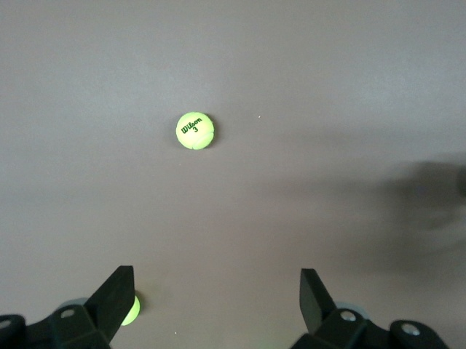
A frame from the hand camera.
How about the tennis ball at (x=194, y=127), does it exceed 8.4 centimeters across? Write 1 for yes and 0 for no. 0
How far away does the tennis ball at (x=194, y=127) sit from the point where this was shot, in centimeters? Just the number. 49.7
